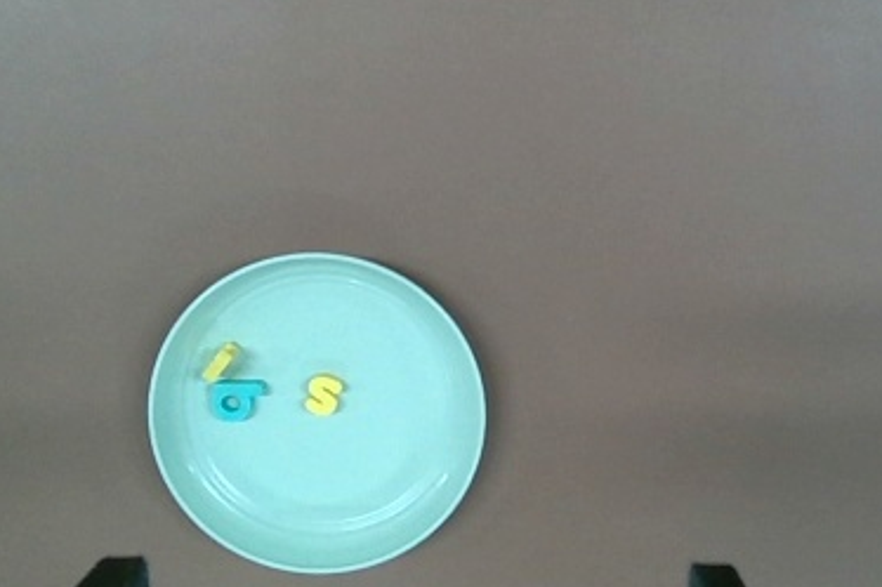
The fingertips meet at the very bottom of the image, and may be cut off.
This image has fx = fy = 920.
With the gripper as reference, the blue plate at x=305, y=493 sits to the left.
